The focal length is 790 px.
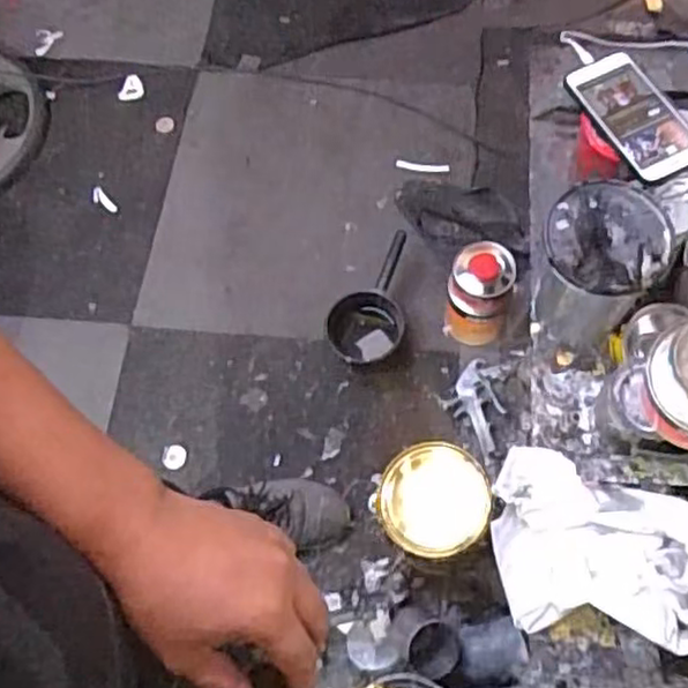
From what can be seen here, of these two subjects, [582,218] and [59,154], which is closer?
[582,218]

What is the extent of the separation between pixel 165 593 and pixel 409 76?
1.46m

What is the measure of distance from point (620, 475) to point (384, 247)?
0.86 m

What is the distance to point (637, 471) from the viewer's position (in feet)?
2.25

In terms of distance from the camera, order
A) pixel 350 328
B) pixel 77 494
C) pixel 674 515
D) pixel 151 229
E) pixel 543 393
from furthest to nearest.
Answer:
pixel 151 229 → pixel 350 328 → pixel 543 393 → pixel 674 515 → pixel 77 494

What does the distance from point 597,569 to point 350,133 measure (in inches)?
45.93

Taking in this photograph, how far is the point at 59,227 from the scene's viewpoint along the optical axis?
160.9 cm

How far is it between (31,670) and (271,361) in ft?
3.60

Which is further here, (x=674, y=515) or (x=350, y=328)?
(x=350, y=328)

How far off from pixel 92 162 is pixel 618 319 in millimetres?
1207

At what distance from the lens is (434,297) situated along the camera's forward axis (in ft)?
4.74

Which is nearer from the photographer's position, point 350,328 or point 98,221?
point 350,328

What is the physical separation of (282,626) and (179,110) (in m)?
1.44

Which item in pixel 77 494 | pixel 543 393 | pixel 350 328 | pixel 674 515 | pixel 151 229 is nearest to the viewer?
pixel 77 494

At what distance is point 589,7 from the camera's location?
1715 mm

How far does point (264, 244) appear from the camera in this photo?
1.55 m

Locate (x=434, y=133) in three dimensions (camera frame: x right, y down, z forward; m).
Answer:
(0.192, -0.443, 1.612)

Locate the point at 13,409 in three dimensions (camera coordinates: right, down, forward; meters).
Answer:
(-0.168, 0.032, 0.424)

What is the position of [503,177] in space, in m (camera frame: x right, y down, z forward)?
(0.318, -0.332, 1.518)

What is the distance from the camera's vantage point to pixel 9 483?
41.9 cm

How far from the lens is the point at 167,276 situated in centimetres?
153.5

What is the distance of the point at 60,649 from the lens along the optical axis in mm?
359

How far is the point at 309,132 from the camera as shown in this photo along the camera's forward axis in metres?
1.66
